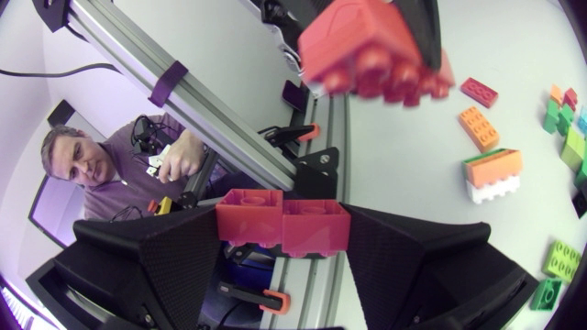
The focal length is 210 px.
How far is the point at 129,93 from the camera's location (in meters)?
1.413

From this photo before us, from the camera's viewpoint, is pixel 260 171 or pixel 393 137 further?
pixel 393 137

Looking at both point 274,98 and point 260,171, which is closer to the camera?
point 260,171

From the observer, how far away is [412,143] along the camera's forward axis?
259mm

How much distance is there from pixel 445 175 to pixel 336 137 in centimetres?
17.2

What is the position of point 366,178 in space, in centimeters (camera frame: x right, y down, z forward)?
(11.5, 3.4, 28.1)

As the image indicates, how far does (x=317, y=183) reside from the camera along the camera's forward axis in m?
0.242

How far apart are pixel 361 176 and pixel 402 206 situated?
0.081 m

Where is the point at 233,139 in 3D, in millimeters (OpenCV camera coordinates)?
(-46, -13, 180)

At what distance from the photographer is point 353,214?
96 millimetres

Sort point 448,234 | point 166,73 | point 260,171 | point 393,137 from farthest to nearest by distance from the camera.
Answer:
point 393,137
point 260,171
point 166,73
point 448,234

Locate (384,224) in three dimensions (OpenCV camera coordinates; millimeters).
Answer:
(36, 26, 68)

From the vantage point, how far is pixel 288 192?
0.746 feet

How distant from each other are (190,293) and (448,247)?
9.4 centimetres

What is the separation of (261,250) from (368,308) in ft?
0.746

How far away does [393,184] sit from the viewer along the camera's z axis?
0.808 feet

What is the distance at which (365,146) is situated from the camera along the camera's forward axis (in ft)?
1.037

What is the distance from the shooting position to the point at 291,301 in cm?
19.6

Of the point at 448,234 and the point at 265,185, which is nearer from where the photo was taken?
the point at 448,234

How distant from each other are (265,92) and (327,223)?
4.235 feet

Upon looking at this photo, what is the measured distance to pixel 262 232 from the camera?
10.2cm

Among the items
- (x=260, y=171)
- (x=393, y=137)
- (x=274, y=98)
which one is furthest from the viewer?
(x=274, y=98)

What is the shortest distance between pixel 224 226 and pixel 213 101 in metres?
0.114
